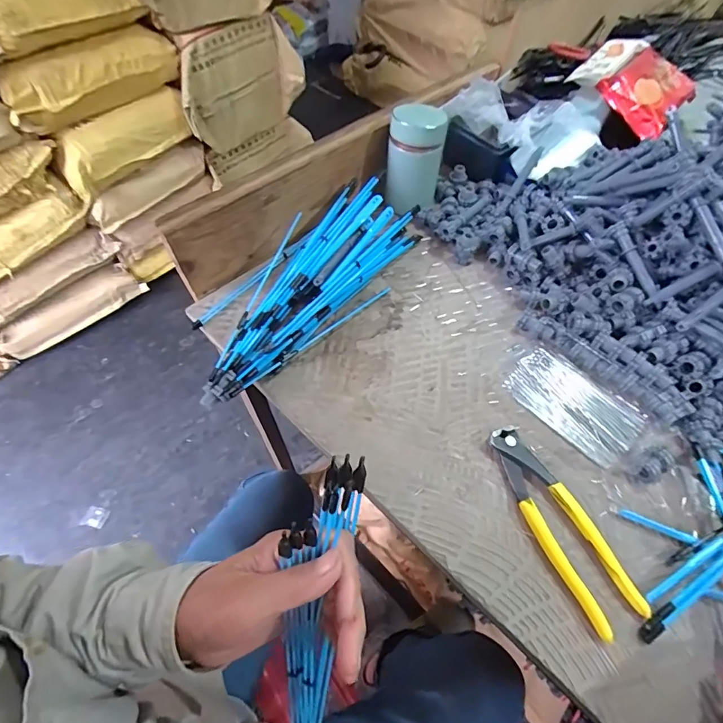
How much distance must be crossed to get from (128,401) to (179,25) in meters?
1.107

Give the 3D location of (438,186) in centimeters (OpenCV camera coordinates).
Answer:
(10.3, -23.1, 56.2)

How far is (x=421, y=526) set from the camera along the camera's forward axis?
34.4cm

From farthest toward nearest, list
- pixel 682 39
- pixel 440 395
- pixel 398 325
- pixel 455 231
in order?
1. pixel 682 39
2. pixel 455 231
3. pixel 398 325
4. pixel 440 395

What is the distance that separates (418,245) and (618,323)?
24.0 centimetres

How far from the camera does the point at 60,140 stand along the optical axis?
1084 mm

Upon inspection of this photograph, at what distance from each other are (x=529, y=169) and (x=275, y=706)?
2.388ft

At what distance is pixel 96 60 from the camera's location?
106.3cm

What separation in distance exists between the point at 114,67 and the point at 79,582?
1.278 meters

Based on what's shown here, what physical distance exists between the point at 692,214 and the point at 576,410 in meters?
0.213

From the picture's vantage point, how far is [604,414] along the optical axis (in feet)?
1.310

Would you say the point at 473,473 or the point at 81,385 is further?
the point at 81,385

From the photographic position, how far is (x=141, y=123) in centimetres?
120.4

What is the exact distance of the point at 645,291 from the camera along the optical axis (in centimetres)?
41.0

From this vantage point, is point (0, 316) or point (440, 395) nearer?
point (440, 395)

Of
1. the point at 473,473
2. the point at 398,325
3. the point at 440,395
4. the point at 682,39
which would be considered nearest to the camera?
the point at 473,473

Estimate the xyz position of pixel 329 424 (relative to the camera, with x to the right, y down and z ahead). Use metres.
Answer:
(-0.029, 0.059, 0.394)

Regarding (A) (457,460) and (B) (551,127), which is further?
(B) (551,127)

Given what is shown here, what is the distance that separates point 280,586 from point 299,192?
0.404 meters

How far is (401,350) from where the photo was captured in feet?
1.447

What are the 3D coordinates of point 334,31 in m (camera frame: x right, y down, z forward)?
(-0.143, -1.767, 2.304)

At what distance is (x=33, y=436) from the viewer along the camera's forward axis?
1184 millimetres

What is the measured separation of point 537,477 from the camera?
361 mm
